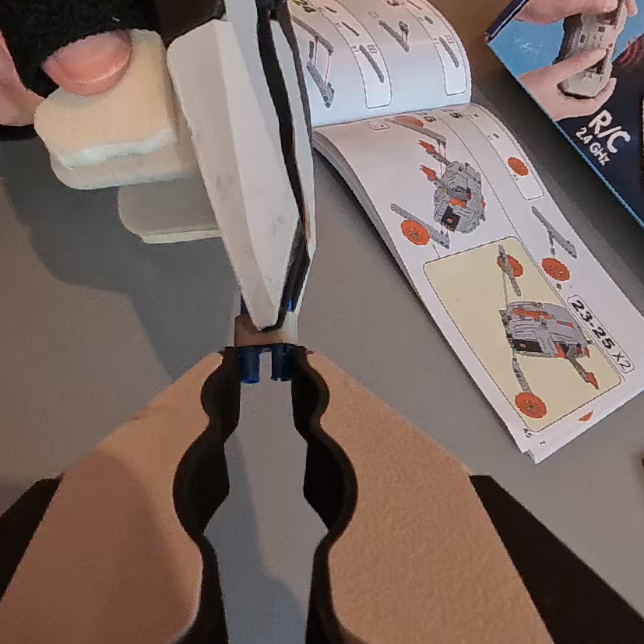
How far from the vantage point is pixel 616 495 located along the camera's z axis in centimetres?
26.8

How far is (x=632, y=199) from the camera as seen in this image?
353 mm

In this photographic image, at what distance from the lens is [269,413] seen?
224 millimetres

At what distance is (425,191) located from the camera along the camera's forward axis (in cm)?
31.5

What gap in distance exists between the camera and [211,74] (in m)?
0.141

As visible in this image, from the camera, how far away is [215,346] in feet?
0.758

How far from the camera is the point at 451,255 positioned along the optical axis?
305 millimetres

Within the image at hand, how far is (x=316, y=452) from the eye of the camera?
103 millimetres

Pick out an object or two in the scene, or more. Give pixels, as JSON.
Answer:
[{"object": "blue pin", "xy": [252, 364]}]
